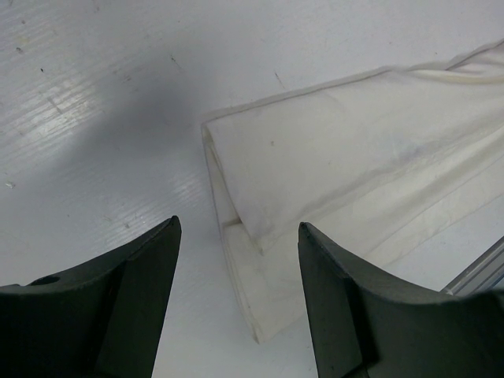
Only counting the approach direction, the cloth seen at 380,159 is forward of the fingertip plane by 14.5 cm.
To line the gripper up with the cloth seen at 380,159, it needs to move 13.7 cm right.
